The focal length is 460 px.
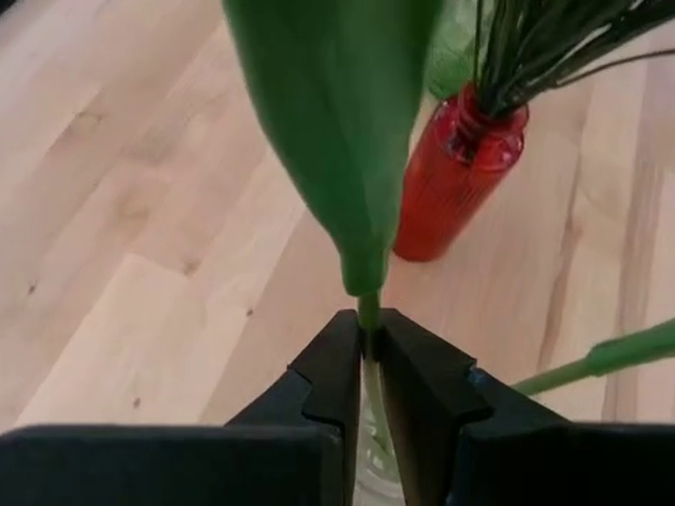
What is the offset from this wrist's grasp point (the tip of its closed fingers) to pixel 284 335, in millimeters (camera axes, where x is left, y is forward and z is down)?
(41, 189, 34)

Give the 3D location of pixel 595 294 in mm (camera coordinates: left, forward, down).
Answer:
(-191, 342, 31)

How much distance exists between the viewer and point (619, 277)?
351mm

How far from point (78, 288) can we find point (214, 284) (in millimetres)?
88

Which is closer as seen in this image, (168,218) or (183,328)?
(183,328)

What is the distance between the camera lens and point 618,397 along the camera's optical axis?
0.310 meters

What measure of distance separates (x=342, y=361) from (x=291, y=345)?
0.225 meters

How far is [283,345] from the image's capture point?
295 millimetres

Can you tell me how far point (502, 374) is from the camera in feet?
1.007

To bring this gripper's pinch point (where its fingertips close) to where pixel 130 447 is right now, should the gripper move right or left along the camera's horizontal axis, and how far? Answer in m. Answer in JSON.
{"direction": "left", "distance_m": 0.023}

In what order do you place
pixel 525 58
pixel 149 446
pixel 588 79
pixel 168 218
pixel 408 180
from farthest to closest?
pixel 588 79
pixel 168 218
pixel 408 180
pixel 525 58
pixel 149 446

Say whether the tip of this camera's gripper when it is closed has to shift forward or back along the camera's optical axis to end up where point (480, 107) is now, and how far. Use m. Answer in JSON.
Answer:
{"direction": "forward", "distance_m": 0.116}

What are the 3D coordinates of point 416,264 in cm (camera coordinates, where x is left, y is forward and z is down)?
(-5.7, 33.3, 0.9)

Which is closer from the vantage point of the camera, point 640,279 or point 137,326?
point 137,326

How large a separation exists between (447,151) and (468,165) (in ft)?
0.044

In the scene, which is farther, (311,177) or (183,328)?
(183,328)

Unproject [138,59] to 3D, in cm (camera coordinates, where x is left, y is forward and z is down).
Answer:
(16.9, 38.0, -16.4)

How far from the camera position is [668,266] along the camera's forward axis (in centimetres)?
36.2

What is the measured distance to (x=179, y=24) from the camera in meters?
0.404

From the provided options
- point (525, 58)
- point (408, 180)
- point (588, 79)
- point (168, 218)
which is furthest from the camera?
point (588, 79)

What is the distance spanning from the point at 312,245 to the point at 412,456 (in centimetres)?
25.6

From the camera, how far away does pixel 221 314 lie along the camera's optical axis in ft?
0.979

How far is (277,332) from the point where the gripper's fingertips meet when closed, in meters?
0.197

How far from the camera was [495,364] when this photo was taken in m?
0.309

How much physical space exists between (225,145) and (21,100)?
0.536 ft

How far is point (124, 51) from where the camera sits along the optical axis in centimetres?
38.2

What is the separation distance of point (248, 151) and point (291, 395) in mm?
314
